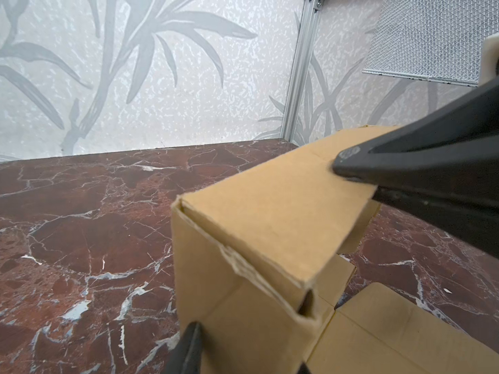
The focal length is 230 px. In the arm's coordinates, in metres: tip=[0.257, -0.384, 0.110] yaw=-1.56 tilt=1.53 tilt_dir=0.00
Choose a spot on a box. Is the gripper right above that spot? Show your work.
Box: at (261, 229)
Going straight down, the gripper lands at: (234, 337)
Gap right in the image ≈ 0.002 m
Gap up in the image ≈ -0.001 m
Image right, in the arm's axes = (cos(yaw), sin(yaw)) = (cos(-1.56), sin(-1.56)) = (0.011, -1.000)
Image up, in the arm's axes = (-sin(yaw), cos(yaw)) = (1.000, 0.011)
Move = gap right × image right + gap up × image up = 0.002 × (0.011, -1.000) + (-0.001) × (1.000, 0.011) = (-0.001, -0.002) m
New position = tip + move = (0.257, -0.384) + (-0.001, -0.002) = (0.256, -0.386) m
Length of the move = √((-0.001)² + (-0.002)²) = 0.002 m
Lined up (within 0.02 m)? 0.002 < 0.02, so yes
